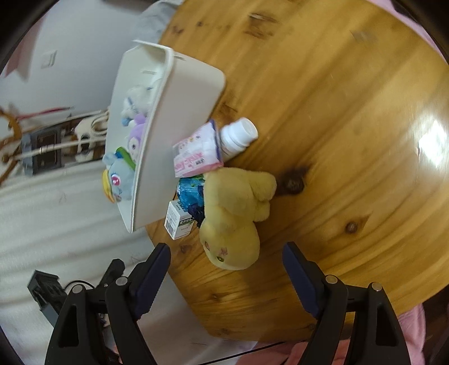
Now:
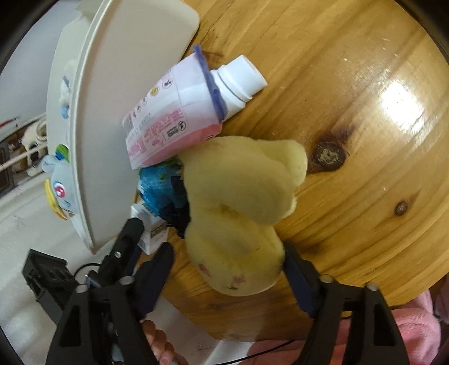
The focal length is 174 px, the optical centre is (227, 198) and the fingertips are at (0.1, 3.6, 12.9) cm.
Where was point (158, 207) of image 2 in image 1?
[188, 205]
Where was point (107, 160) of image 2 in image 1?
[159, 167]
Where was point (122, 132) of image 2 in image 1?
[172, 153]
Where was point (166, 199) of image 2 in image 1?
[193, 200]
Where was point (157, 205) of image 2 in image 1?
[187, 203]
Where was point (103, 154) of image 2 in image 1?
[157, 163]
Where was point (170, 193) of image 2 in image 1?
[196, 196]
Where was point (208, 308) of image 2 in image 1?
[209, 299]
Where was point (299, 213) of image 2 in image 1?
[272, 221]
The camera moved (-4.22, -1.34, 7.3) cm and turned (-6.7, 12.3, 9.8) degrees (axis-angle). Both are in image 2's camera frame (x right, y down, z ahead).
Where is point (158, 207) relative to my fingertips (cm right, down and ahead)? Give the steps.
In image 1: (188, 205)
Lens distortion: too large to triangulate
Estimated depth ≈ 14.4 cm
Right of the camera ≈ -6.0 cm
Down from the camera ≈ 0.9 cm
From the fingertips = (right, down, depth) - fingertips = (-6.0, 0.9, 14.4) - (0.1, 3.6, 12.9) = (-6.1, -2.7, 1.5) cm
Would the fingertips close on that exact spot? no
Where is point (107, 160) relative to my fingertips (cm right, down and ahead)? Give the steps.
In image 1: (159, 167)
Lens distortion: too large to triangulate
Estimated depth ≈ 12.9 cm
Right of the camera ≈ -11.0 cm
Down from the camera ≈ -3.5 cm
From the fingertips = (right, down, depth) - fingertips = (-11.0, -3.5, 12.9) - (0.1, 3.6, 12.9) = (-11.1, -7.1, 0.0) cm
Would the fingertips close on that exact spot? no
